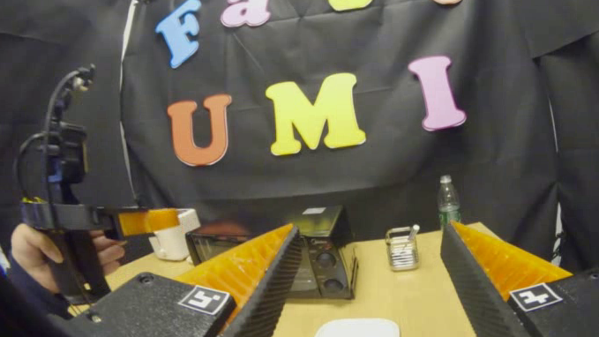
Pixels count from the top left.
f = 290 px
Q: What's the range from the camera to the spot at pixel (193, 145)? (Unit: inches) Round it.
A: approx. 45in
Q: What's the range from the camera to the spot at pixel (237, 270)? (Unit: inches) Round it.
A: approx. 5in
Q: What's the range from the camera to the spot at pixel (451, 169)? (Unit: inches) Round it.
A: approx. 35in
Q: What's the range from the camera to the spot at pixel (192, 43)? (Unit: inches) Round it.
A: approx. 46in
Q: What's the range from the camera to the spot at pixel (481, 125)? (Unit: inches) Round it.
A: approx. 33in
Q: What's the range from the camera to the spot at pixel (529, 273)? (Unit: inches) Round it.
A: approx. 3in
